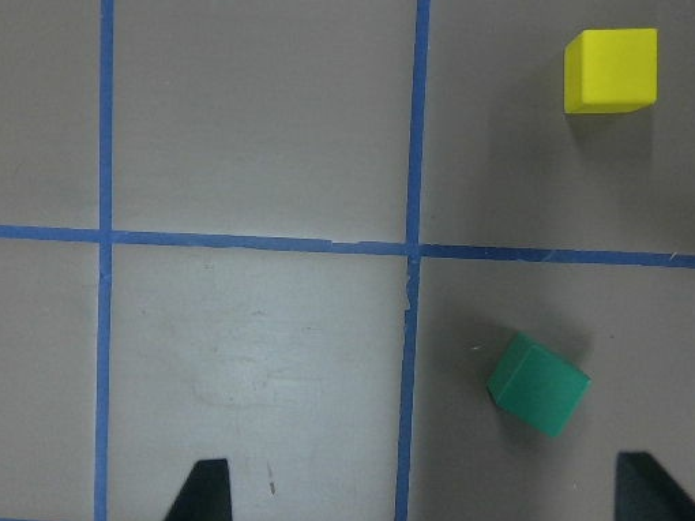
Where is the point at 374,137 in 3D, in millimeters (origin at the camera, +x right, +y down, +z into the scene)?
(20, -94, 476)

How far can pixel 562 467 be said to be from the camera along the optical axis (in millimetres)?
491

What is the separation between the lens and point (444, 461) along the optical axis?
497 millimetres

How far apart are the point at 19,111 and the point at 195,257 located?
0.176 metres

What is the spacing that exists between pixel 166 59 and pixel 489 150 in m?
0.255

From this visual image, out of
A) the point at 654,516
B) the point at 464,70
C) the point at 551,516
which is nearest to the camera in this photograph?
the point at 654,516

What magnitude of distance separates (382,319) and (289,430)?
4.51 inches

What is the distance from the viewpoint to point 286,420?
503 millimetres

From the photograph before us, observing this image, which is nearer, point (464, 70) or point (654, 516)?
point (654, 516)

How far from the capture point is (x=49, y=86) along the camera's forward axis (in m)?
0.489

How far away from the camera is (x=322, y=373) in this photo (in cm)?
49.7

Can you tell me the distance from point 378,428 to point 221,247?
18.7cm

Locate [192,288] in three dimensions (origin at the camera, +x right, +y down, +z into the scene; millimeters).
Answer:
(-120, 22, 497)

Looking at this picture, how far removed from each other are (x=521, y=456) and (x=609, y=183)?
0.726ft

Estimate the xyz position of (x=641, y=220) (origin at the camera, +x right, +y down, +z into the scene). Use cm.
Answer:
(22.2, -3.0, 46.8)

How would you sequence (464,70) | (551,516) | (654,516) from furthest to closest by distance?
(551,516) → (464,70) → (654,516)

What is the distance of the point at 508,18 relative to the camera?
1.507ft

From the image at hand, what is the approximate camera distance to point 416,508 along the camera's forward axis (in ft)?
1.649

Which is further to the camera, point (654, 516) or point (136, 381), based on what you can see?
point (136, 381)

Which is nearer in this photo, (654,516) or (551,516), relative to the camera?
(654,516)

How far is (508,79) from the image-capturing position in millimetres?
464

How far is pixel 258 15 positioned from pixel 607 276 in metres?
0.330

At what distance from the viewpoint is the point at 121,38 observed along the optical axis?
0.481 m
